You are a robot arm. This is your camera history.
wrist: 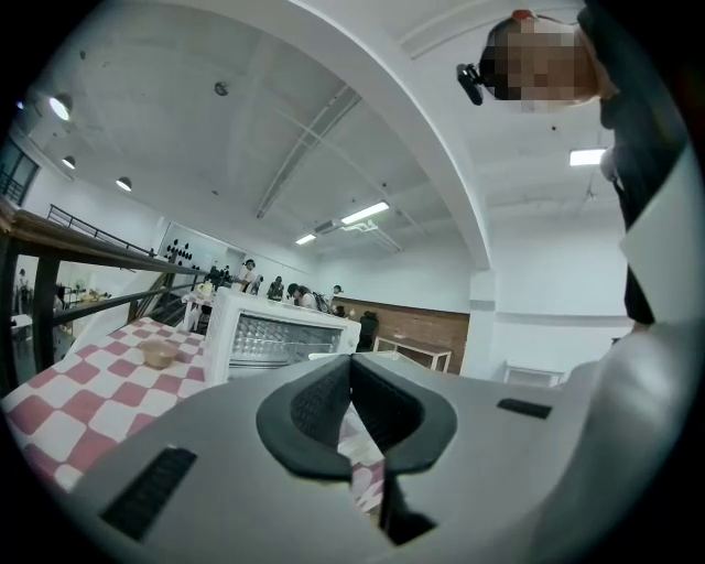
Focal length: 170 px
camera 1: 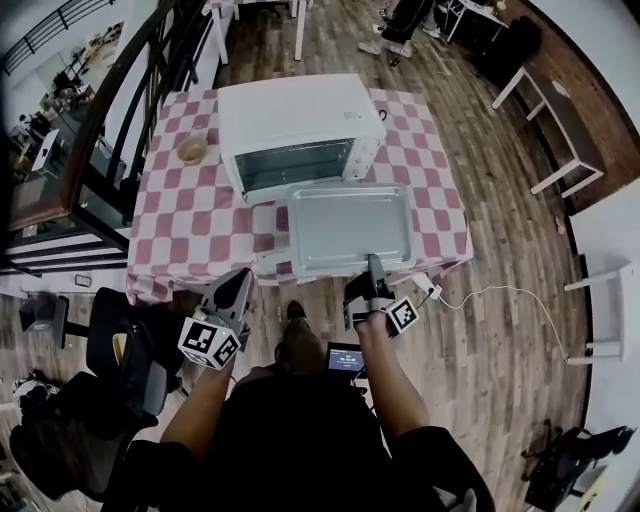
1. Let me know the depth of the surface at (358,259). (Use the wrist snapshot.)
Close to 4.8 m.
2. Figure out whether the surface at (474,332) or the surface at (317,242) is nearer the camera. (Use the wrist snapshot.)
The surface at (474,332).
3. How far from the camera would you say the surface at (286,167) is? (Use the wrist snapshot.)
The depth is 2.8 m.
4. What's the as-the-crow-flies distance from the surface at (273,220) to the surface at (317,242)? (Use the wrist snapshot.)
~1.6 m
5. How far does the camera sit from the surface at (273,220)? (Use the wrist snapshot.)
Its depth is about 5.1 m.
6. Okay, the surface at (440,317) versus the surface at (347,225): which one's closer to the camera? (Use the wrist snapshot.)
The surface at (440,317).
